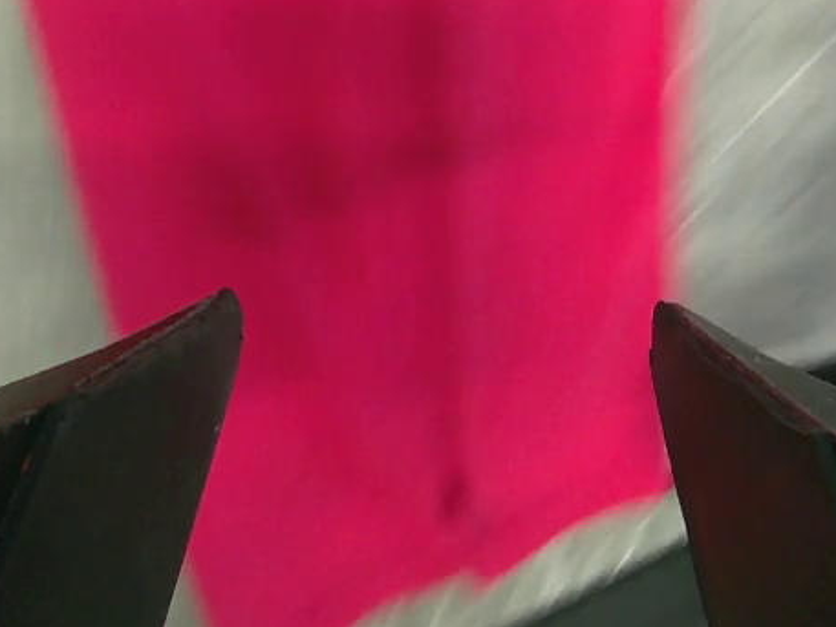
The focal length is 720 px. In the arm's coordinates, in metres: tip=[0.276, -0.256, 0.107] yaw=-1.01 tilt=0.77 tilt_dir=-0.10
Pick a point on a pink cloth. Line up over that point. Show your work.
Pink cloth: at (353, 24)
Going straight down, the gripper lands at: (300, 207)
Offset right in the picture ≈ 0.018 m
Offset up in the picture ≈ 0.056 m
Picture right, in the arm's axes = (cos(yaw), sin(yaw)) = (cos(-1.01), sin(-1.01)) = (0.532, -0.847)
Picture up, in the arm's axes = (-sin(yaw), cos(yaw)) = (0.847, 0.532)
Move = offset right × picture right + offset up × picture up = 0.018 × (0.532, -0.847) + 0.056 × (0.847, 0.532) = (0.057, 0.015) m
Target = tip + move = (0.276, -0.256) + (0.057, 0.015) = (0.333, -0.241) m
Length of the move = √(0.057² + 0.015²) = 0.059 m
Lined up to begin with (within 0.02 m)? 0.059 ≥ 0.02, so no
